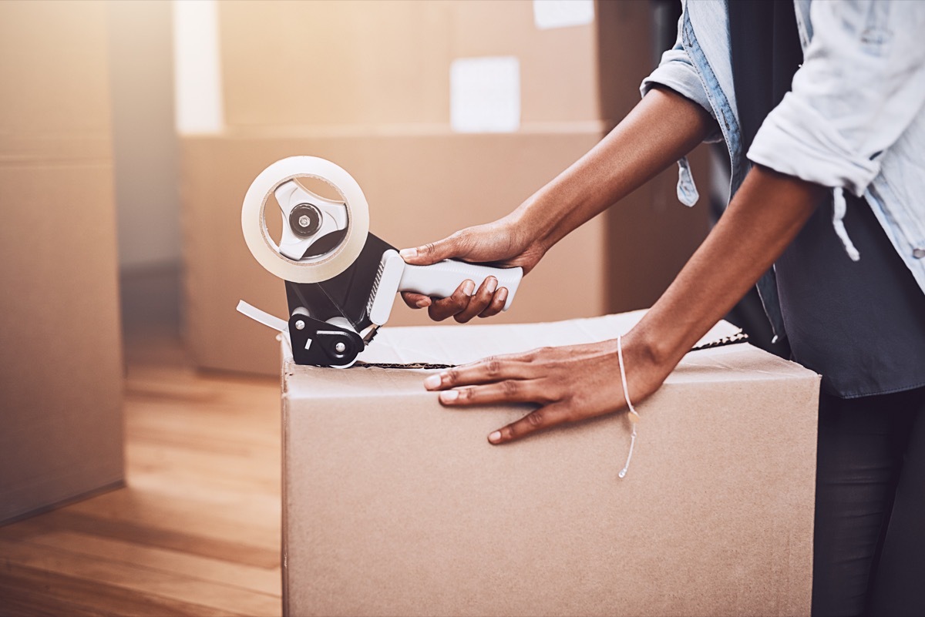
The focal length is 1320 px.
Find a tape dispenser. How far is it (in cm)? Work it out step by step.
Position in the image: (338, 261)
Opposite edges: (243, 203), (507, 309)
Apparent span = sqrt((507 - 243)^2 + (309 - 203)^2) = 284 px
Real span ≈ 24.4 cm
Distance from the camera = focal length * real span / apparent span = 1320 * 24.4 / 284 = 113.4 cm
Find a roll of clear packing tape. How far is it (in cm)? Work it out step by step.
Position in the image: (272, 249)
Opposite edges: (247, 189), (361, 250)
Apparent span = sqrt((361 - 247)^2 + (250 - 189)^2) = 129 px
Real span ≈ 10.7 cm
Distance from the camera = focal length * real span / apparent span = 1320 * 10.7 / 129 = 109.5 cm
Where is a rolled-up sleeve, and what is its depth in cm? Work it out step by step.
Position in the image: (681, 82)
Opposite edges: (661, 55), (721, 139)
Apparent span = sqrt((721 - 661)^2 + (139 - 55)^2) = 103 px
Real span ≈ 9.8 cm
Distance from the camera = focal length * real span / apparent span = 1320 * 9.8 / 103 = 125.6 cm
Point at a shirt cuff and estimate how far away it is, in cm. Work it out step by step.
Position in the image: (809, 149)
Opposite edges: (762, 124), (872, 180)
Apparent span = sqrt((872 - 762)^2 + (180 - 124)^2) = 123 px
Real span ≈ 9.5 cm
Distance from the camera = focal length * real span / apparent span = 1320 * 9.5 / 123 = 102.0 cm
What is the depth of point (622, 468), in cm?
107.5
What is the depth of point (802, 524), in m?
1.099
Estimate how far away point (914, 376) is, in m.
1.092
